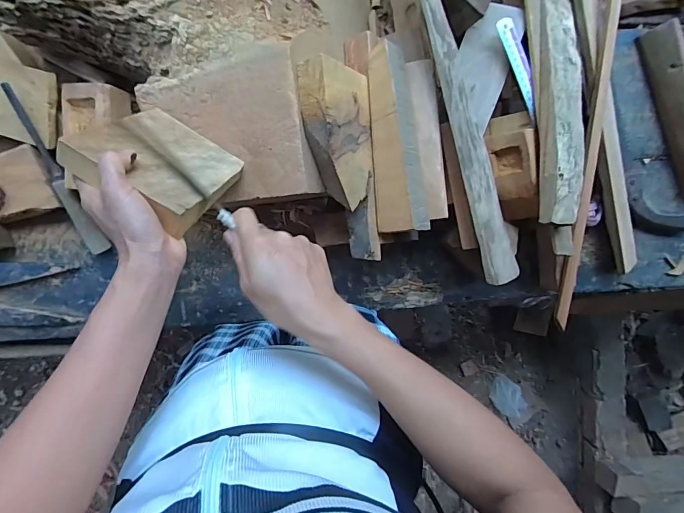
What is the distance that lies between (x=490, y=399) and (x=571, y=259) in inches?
36.47

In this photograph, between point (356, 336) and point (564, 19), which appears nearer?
point (356, 336)

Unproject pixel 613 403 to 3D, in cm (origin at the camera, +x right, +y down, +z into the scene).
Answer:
(89.6, 48.5, 129.7)

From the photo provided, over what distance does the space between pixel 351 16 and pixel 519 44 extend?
248 mm

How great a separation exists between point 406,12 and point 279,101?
0.900 ft

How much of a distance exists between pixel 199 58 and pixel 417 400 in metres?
0.435

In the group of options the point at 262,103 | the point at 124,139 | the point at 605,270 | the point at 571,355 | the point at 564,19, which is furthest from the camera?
the point at 571,355

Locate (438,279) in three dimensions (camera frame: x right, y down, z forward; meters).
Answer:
(0.166, 0.040, 0.679)

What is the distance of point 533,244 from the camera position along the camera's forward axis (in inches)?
26.39

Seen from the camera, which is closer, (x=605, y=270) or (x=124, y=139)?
(x=124, y=139)

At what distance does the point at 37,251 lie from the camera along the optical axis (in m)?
0.614

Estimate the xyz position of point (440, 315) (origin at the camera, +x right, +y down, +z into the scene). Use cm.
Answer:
(32.8, 19.8, 130.8)

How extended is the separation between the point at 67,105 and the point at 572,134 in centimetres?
69.4

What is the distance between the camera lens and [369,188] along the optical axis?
0.528 m

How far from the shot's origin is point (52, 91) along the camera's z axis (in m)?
0.527

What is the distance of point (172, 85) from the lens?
0.454 meters

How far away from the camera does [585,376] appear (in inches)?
52.58

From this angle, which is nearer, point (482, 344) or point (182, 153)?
point (182, 153)

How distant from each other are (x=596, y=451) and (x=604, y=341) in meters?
0.387

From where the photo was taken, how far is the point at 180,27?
17.99 inches

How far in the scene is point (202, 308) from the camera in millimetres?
647

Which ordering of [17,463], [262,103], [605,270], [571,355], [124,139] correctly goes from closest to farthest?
[17,463] → [124,139] → [262,103] → [605,270] → [571,355]

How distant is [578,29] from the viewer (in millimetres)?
587
